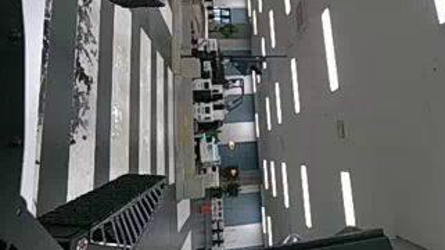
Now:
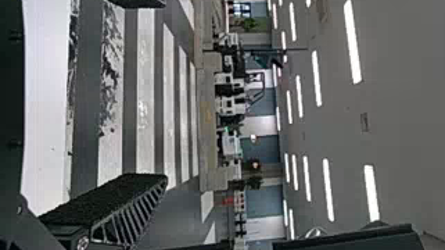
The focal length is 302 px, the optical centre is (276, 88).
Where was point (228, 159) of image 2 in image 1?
[205, 166]
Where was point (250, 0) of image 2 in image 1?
[230, 6]
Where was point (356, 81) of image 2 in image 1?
[334, 88]
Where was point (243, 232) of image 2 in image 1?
[220, 241]
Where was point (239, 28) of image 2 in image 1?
[218, 34]
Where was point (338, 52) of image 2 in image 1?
[317, 59]
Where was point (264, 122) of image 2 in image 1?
[242, 129]
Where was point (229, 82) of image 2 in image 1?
[207, 88]
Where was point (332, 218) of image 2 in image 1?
[309, 225]
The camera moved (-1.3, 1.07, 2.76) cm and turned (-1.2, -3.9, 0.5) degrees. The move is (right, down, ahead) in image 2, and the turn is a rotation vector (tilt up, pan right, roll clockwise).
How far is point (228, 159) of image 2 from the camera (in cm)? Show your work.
Same point in image 1: (205, 166)
Lens distortion: small
Without the rotation = (205, 166) rotated by (1.2, 3.9, -0.5) degrees = (227, 159)
Shift in x = 227 - 228 = -1 px, too small to triangulate
Depth ≈ 968.7 cm
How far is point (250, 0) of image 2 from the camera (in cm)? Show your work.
Same point in image 1: (230, 6)
Lens distortion: small
Without the rotation = (230, 6) rotated by (1.2, 3.9, -0.5) degrees = (250, 0)
Shift in x = 250 - 250 = 0 px, too small to triangulate
Depth ≈ 1262.9 cm
